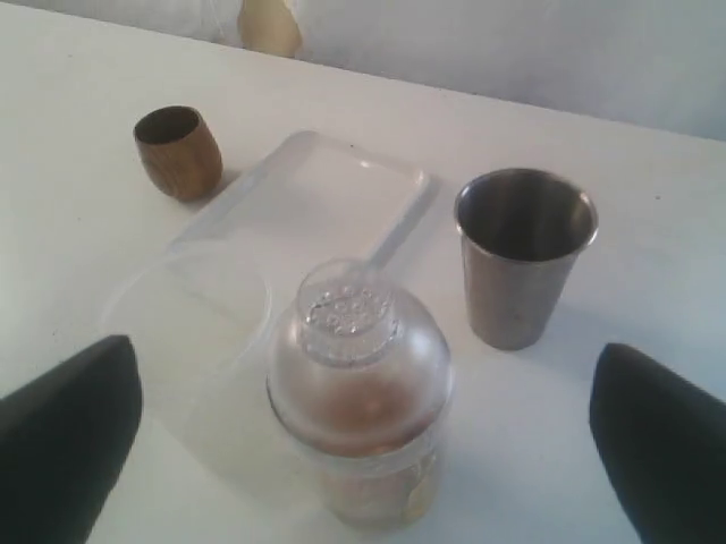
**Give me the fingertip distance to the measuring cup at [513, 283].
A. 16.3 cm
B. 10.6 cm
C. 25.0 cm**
C. 25.0 cm

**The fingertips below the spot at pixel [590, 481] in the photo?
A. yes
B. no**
B. no

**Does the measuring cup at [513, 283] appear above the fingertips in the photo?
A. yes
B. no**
A. yes

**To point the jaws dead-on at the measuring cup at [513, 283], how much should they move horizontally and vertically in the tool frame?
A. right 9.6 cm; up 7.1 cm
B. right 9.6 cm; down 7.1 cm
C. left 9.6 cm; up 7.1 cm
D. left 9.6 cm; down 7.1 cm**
B. right 9.6 cm; down 7.1 cm

